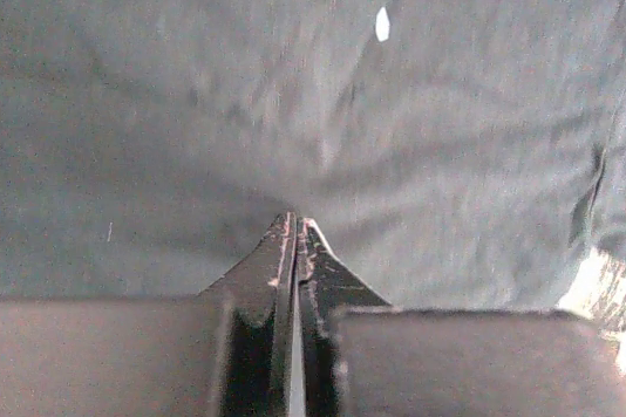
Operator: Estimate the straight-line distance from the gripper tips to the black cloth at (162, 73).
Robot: 64 mm
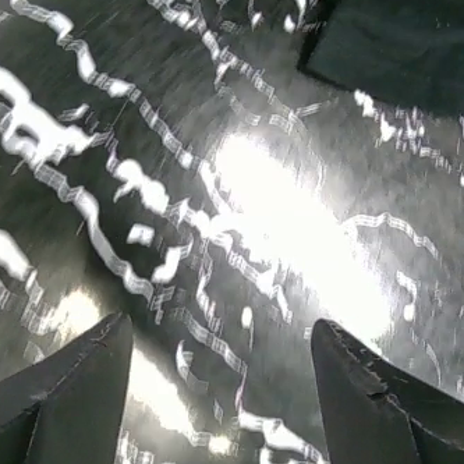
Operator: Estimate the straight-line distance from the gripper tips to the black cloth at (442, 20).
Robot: 217 mm
